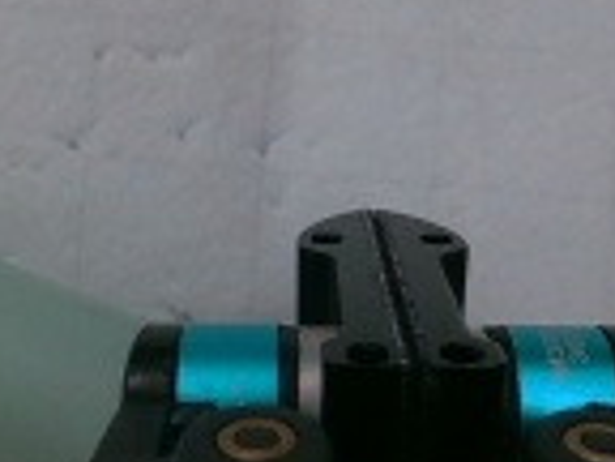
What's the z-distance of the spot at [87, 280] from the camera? 124 mm
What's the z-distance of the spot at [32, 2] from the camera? 128 mm
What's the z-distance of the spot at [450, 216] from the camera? 126 mm
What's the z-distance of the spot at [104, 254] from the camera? 125 mm
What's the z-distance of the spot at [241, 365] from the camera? 77 mm
